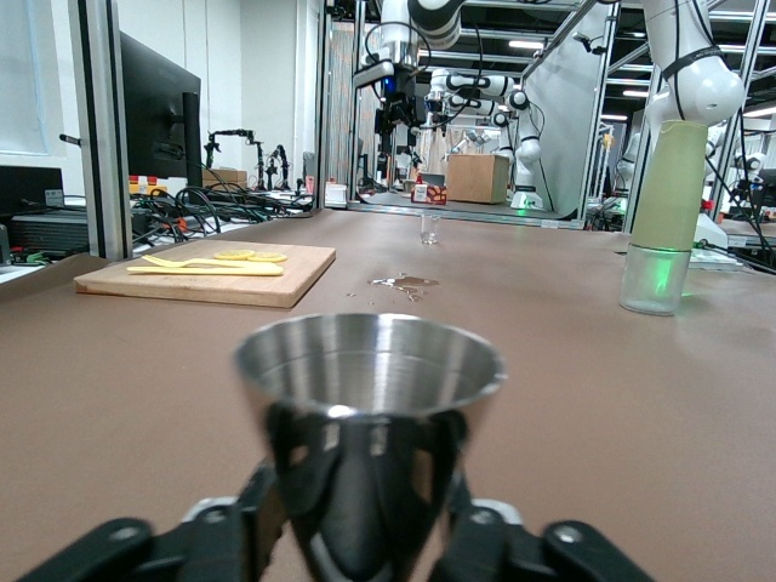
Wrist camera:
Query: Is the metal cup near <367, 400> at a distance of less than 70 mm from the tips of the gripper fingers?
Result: Yes.
